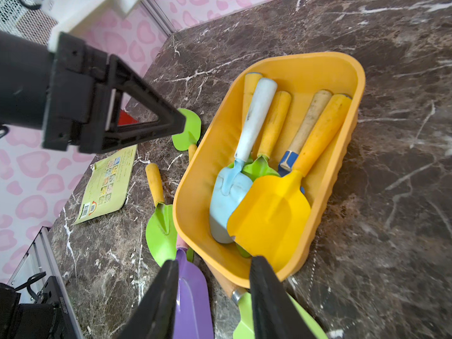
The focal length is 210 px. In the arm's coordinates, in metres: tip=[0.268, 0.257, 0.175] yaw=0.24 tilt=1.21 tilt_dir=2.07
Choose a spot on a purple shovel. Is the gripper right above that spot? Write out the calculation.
Purple shovel: at (192, 310)
Going straight down, the gripper lands at: (306, 302)
Gap right in the picture ≈ -0.126 m
Gap up in the picture ≈ -0.004 m
Picture right, in the arm's axes = (cos(yaw), sin(yaw)) = (cos(0.24), sin(0.24)) = (0.971, 0.238)
Picture up, in the arm's axes = (-sin(yaw), cos(yaw)) = (-0.238, 0.971)
Move = gap right × picture right + gap up × picture up = -0.126 × (0.971, 0.238) + (-0.004) × (-0.238, 0.971) = (-0.121, -0.034) m
New position = tip + move = (0.268, 0.257) + (-0.121, -0.034) = (0.147, 0.223) m
Length of the move = √((-0.121)² + (-0.034)²) = 0.126 m
Lined up (within 0.02 m)? 0.126 ≥ 0.02, so no
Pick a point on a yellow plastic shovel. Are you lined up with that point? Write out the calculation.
Yellow plastic shovel: at (265, 225)
Going straight down, the gripper lands at: (306, 302)
Gap right in the picture ≈ -0.015 m
Gap up in the picture ≈ 0.059 m
Picture right, in the arm's axes = (cos(yaw), sin(yaw)) = (cos(0.24), sin(0.24)) = (0.971, 0.238)
Picture up, in the arm's axes = (-sin(yaw), cos(yaw)) = (-0.238, 0.971)
Move = gap right × picture right + gap up × picture up = -0.015 × (0.971, 0.238) + 0.059 × (-0.238, 0.971) = (-0.029, 0.054) m
New position = tip + move = (0.268, 0.257) + (-0.029, 0.054) = (0.239, 0.311) m
Length of the move = √((-0.029)² + 0.054²) = 0.061 m
Lined up (within 0.02 m)? 0.061 ≥ 0.02, so no
